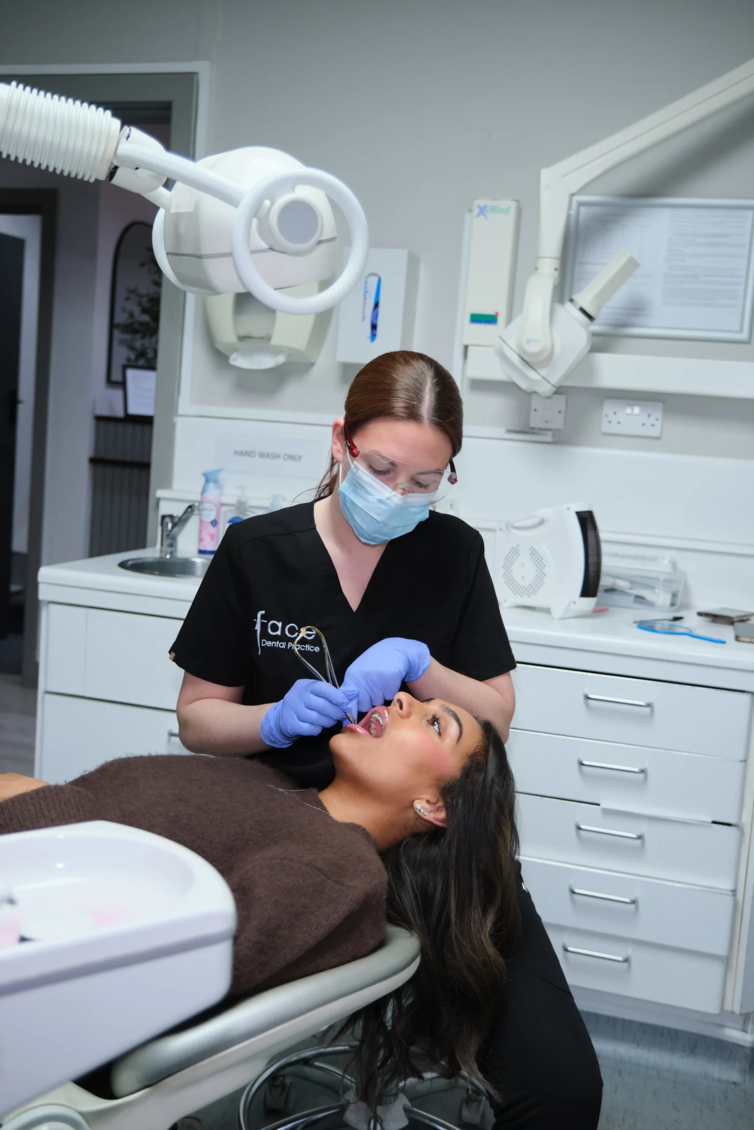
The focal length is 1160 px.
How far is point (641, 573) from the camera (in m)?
2.717
